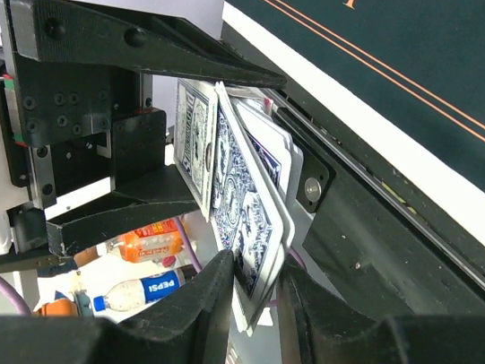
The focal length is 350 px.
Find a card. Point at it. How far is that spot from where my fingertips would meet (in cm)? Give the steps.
Where the fingertips would meet: pixel (254, 256), depth ≈ 14.9 cm
Card: pixel (196, 97), depth ≈ 18.2 cm
Forward = object depth − fingertip depth = 18.2 − 14.9 = 3.3 cm
Right of the fingertips ≈ -3.1 cm
Down from the fingertips ≈ -7.8 cm
Distance = √(forward² + right² + down²) = √(3.3² + (-3.1)² + (-7.8)²) = 9.0 cm
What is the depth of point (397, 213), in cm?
35.2
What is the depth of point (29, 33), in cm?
13.1
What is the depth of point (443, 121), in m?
0.292
